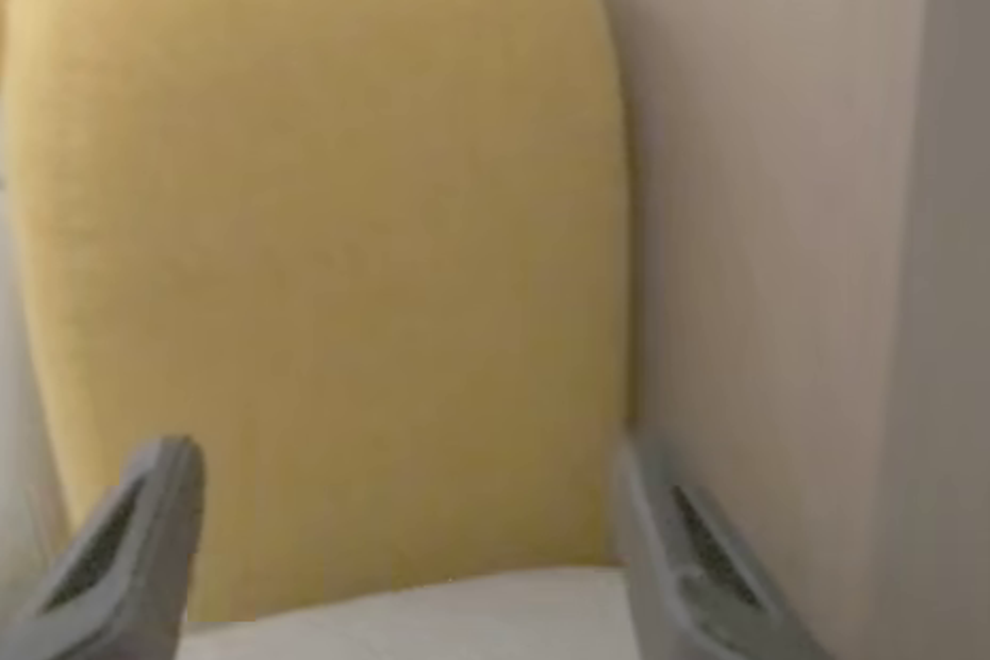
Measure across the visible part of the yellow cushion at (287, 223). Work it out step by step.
True size ≈ 29.5 cm
Edges: (19, 264), (625, 173)
Size in pixels = √((625 − 19)² + (264 − 173)²) = 613 px
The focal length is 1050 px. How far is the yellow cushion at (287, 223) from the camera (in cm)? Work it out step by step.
Distance from the camera = focal length × true size ÷ size in pixels = 1050 × 29.5 ÷ 613 = 50.5 cm
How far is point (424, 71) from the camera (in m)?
0.477
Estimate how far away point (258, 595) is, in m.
0.550
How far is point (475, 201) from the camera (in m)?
0.503
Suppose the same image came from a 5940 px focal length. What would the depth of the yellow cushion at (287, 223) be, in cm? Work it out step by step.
Distance from the camera = focal length × true size ÷ size in pixels = 5940 × 29.5 ÷ 613 = 285.9 cm
